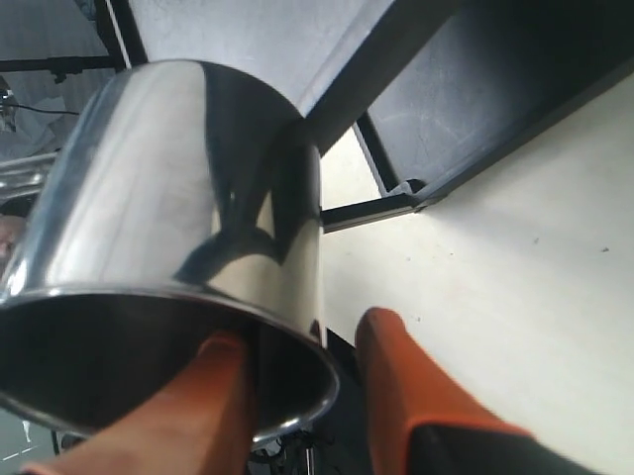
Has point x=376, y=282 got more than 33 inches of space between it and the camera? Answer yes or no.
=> no
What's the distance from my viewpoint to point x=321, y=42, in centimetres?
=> 15.7 centimetres or so.
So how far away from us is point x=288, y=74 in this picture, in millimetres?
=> 178 millimetres.
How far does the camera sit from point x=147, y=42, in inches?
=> It's 12.4 inches away.
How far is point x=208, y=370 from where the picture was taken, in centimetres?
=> Maybe 8.5 centimetres.
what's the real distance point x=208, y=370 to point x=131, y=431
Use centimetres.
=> Best guess: 2.0 centimetres.
